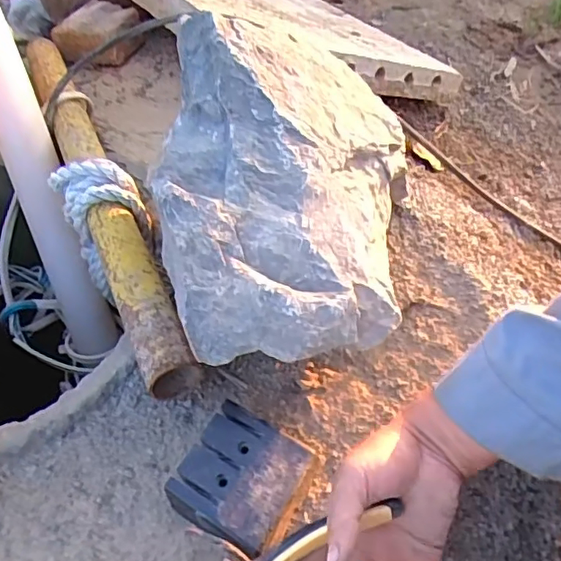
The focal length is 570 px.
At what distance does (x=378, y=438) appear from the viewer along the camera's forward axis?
1.334 feet

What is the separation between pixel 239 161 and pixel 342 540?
28.2 cm

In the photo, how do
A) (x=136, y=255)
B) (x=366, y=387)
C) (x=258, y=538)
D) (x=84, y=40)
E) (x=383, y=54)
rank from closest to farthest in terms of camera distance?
(x=258, y=538) → (x=366, y=387) → (x=136, y=255) → (x=84, y=40) → (x=383, y=54)

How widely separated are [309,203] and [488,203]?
47.0 cm

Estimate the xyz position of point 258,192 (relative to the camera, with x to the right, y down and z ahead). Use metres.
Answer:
(-0.018, -0.070, 0.452)

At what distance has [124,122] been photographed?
82.7cm

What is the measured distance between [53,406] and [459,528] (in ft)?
1.20

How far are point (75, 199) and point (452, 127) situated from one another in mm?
714

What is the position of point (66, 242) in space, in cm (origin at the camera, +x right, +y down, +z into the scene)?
(-28.1, -5.1, 74.3)

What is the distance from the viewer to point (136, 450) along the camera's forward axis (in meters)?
0.50

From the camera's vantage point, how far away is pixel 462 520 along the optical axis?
45.7cm

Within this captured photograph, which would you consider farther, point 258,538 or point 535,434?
point 258,538

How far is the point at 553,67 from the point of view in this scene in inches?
52.54

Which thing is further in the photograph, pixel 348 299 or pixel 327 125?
pixel 327 125

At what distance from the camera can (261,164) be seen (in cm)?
45.5

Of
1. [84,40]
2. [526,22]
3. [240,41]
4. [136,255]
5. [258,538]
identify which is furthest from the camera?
[526,22]

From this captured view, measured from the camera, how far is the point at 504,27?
150.2cm

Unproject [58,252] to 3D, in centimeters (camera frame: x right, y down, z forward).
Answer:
(-29.3, -3.7, 74.9)

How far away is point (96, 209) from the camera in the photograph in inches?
24.32

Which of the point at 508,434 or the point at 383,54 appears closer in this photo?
the point at 508,434

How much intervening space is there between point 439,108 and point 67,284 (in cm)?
77.1

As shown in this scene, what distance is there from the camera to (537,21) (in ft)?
4.90

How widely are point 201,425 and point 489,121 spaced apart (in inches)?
36.00
